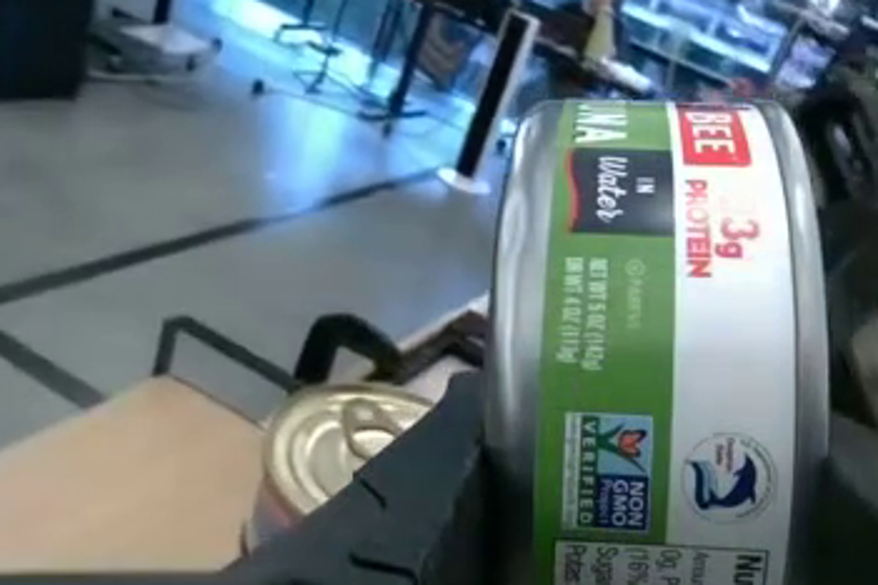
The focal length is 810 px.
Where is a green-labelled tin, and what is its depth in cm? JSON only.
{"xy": [659, 393], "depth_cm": 7.8}
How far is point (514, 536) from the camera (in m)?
0.08
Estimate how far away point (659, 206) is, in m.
0.09
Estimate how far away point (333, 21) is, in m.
4.54
